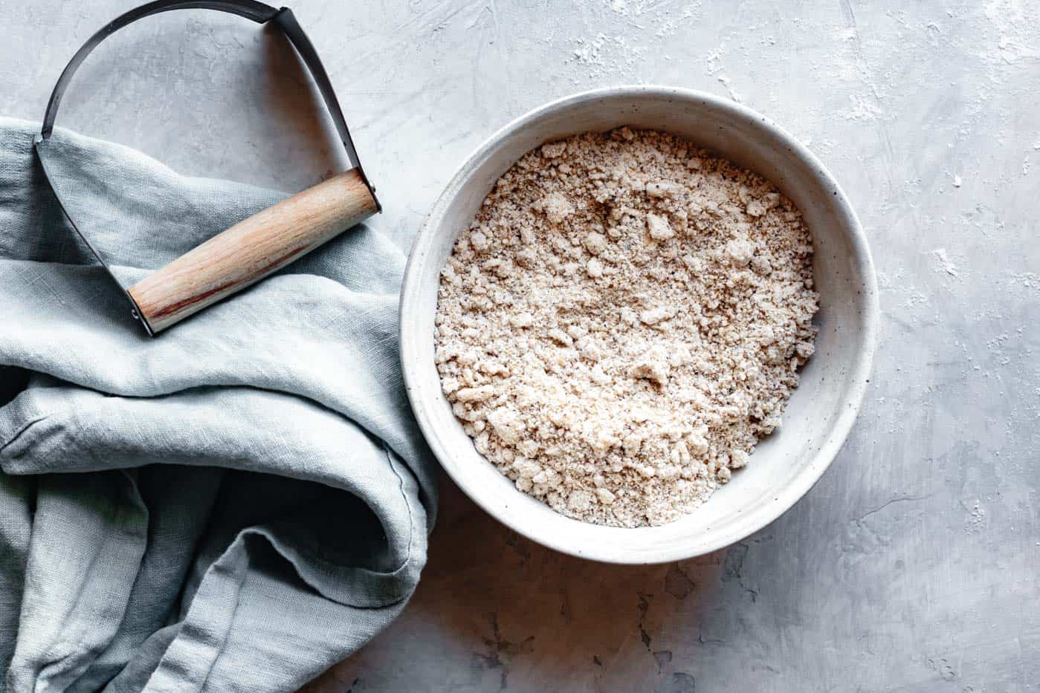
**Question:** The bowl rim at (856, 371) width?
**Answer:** about 0.19 m

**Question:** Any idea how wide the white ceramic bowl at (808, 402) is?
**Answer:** about 0.19 m

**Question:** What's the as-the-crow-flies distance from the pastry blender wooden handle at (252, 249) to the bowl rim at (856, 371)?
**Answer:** about 0.25 m

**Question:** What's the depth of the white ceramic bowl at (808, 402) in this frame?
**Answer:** about 0.47 m

